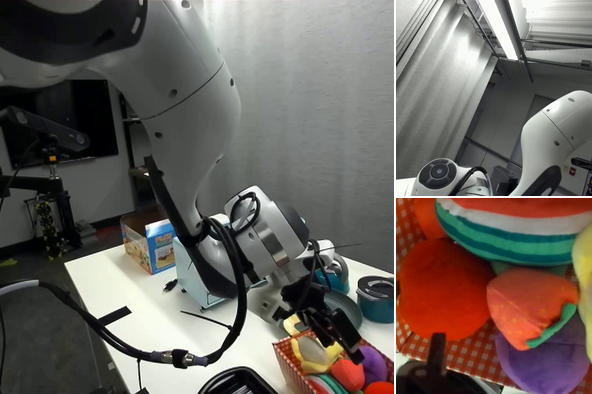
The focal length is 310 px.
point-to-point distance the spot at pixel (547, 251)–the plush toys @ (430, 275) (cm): 8
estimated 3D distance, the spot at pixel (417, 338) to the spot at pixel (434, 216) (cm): 13
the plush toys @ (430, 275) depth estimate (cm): 22
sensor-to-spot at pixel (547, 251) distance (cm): 19
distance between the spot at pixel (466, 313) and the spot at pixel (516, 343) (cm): 5
